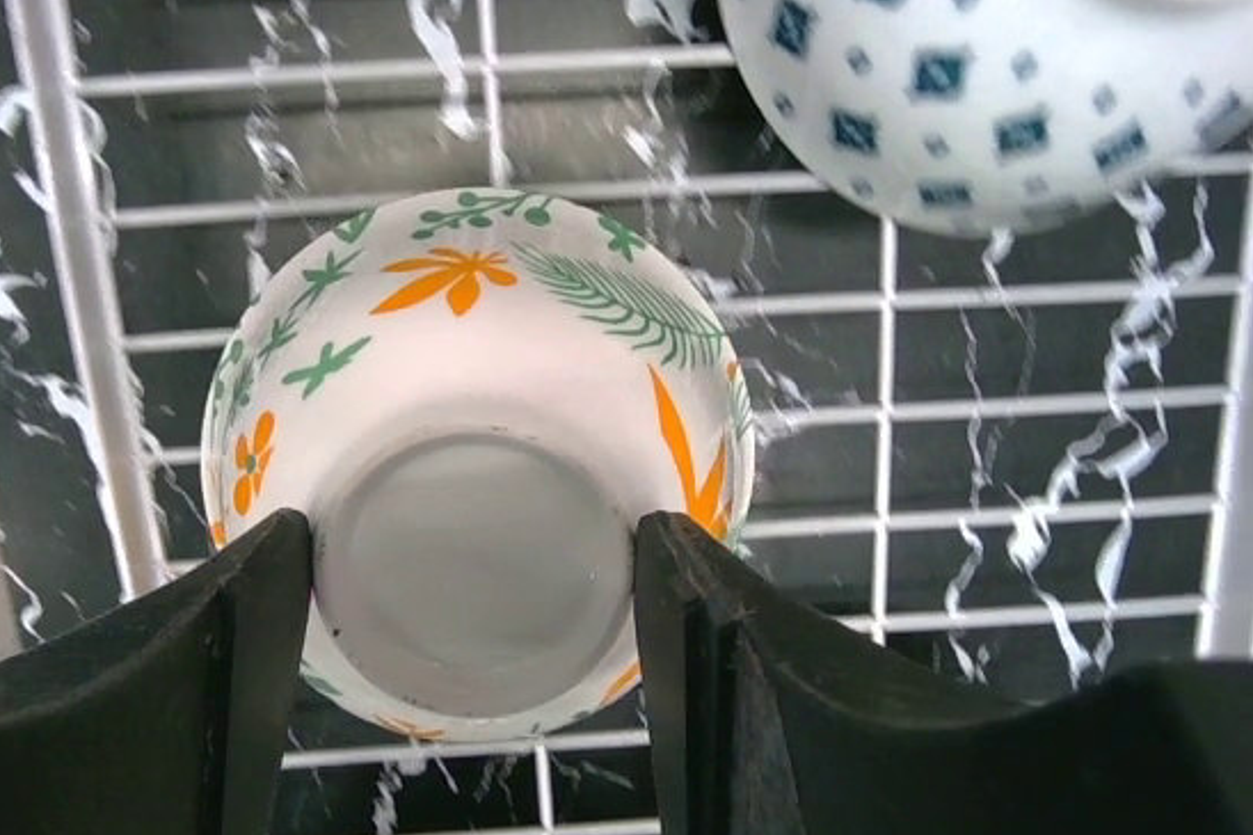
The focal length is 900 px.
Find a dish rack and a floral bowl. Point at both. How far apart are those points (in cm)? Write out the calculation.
Dish rack: pixel (522, 40), depth ≈ 22.2 cm
Floral bowl: pixel (476, 378), depth ≈ 14.8 cm
Offset in the image plane ≈ 8.8 cm
Depth offset = 22.2 - 14.8 = 7.4 cm
Straight-line distance = √(offset in the image plane² + depth offset²) = √(8.8² + 7.4²) = 11.5 cm
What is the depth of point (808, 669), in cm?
8.0
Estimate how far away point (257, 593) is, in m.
0.11
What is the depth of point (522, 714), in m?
0.16
